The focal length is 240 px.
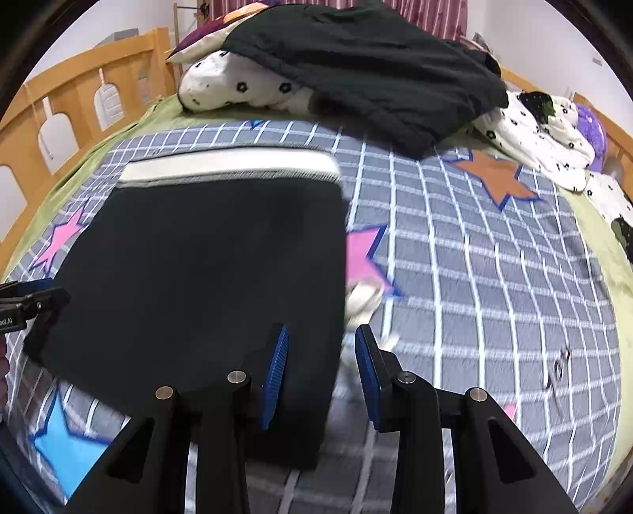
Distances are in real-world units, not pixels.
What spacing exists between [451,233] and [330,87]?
0.280m

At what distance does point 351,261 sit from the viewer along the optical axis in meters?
0.212

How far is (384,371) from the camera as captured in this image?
0.083m

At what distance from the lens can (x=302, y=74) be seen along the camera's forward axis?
303mm

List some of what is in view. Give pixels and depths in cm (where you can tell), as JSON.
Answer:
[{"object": "wooden bed rail", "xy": [80, 87]}, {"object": "dark garment", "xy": [376, 67], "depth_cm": 28.0}]

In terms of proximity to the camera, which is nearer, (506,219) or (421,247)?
(421,247)

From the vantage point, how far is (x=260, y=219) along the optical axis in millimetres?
167

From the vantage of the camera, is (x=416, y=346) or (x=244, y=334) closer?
(x=244, y=334)

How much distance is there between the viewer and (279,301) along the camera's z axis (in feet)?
0.449

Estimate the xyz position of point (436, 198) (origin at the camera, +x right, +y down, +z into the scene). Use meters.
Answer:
(0.143, -0.088, 0.270)

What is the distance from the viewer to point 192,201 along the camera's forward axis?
0.186m

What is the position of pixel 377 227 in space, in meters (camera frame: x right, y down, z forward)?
(0.056, -0.042, 0.237)

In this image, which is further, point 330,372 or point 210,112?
point 210,112

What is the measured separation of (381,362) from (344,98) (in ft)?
1.191

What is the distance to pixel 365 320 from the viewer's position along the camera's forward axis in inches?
6.63

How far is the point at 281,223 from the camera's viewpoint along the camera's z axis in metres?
0.163

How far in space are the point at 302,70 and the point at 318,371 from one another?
0.422 metres

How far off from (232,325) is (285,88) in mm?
483
